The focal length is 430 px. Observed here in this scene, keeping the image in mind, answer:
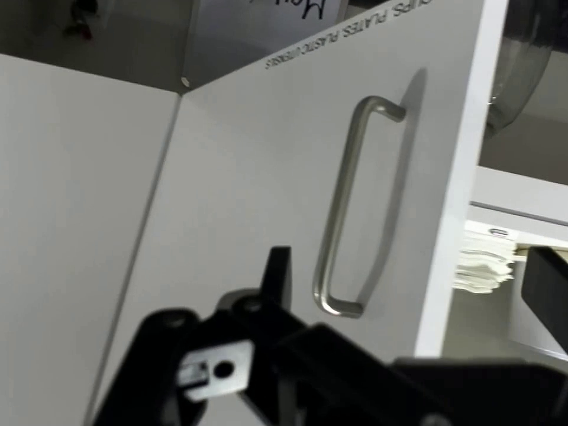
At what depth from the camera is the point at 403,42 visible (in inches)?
7.82

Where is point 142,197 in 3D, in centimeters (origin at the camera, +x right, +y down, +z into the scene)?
(-16.3, -1.7, 52.3)

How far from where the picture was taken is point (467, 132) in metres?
0.158

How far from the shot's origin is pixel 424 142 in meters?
0.172

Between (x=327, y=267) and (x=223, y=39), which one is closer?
(x=327, y=267)

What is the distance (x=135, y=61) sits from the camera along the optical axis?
935 millimetres

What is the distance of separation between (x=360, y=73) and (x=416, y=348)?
0.463 ft

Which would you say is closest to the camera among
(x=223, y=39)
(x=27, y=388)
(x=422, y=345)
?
(x=422, y=345)

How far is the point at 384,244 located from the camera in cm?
17.8

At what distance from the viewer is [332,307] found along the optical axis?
0.170 metres

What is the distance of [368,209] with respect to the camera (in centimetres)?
19.2

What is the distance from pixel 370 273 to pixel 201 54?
0.774m

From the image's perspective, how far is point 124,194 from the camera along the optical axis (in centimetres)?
52.1

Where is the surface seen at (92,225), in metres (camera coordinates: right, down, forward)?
(-0.216, 0.015, 0.517)

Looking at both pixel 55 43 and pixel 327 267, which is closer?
pixel 327 267

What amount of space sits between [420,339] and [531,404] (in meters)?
0.072

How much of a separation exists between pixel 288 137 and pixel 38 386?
431mm

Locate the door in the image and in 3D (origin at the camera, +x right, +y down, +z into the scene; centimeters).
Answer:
[268,189], at (-0.9, -1.5, 28.1)
